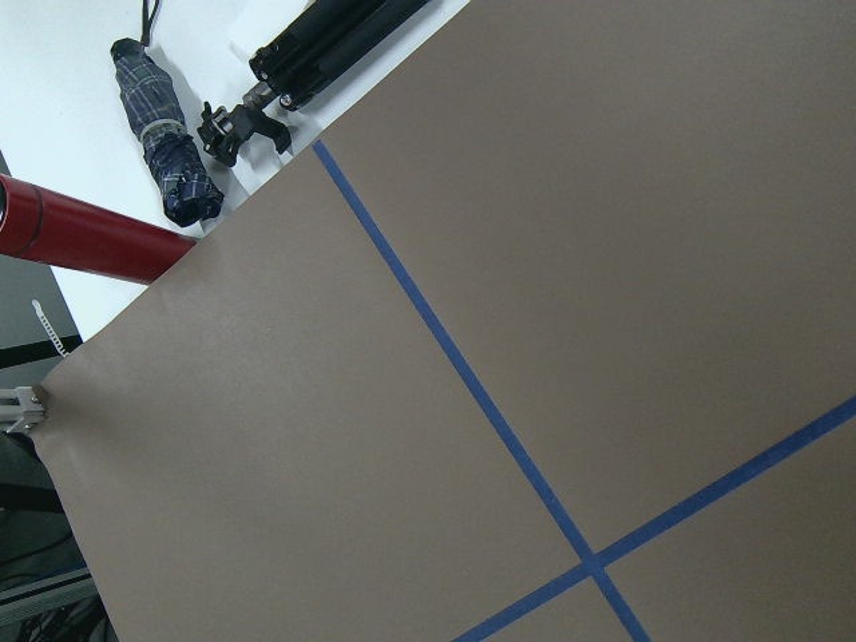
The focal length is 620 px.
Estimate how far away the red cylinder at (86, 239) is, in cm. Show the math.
Real size ≈ 6.0 cm
Edges: (76, 270), (97, 208)
Size in the image = √((97 - 76)² + (270 - 208)²) = 65 px
Distance from the camera = focal length × real size / size in the image = 620 × 6.0 / 65 = 57.2 cm
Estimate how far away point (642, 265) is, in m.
0.43
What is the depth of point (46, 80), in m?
0.82
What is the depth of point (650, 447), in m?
0.42
